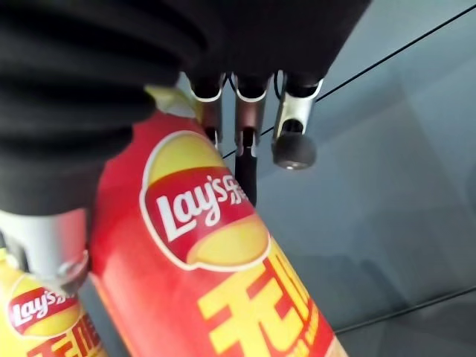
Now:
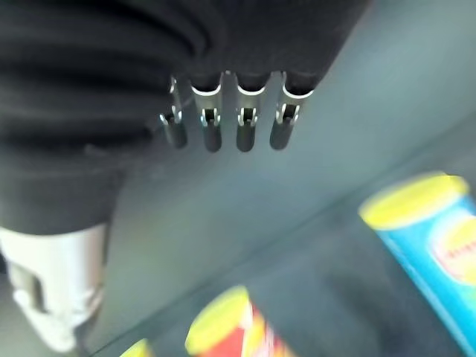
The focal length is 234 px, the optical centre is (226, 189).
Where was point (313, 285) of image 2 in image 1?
[338, 218]
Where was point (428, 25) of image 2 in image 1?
out of view
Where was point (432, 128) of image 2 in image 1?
out of view
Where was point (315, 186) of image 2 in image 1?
[371, 62]
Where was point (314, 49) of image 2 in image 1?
on the gripper
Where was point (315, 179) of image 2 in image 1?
[373, 50]
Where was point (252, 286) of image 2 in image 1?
hidden
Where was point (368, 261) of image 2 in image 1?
[436, 188]
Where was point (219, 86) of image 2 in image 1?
on the gripper
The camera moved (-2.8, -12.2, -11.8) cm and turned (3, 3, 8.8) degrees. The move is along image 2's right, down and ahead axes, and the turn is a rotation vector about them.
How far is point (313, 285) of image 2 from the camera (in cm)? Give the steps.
In image 1: (338, 218)
Lens distortion: small
Corrected for the turn = (338, 218) rotated by (-3, -3, -8.8) degrees = (328, 213)
Shift in y = 213 - 285 = -72 px
Pixels from centre = 213 - 189 = 24 px
Depth = (focal length * move down - pixels from centre * move ahead) / shift = (234 * (-12.2) - 24 * (-11.8)) / (-72) = (-2854.8 - (-283.2)) / (-72) = -2571.6 / (-72) = 35.7 cm
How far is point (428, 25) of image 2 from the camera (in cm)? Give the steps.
In image 1: out of view, so can't triangulate
Depth: about 30.3 cm
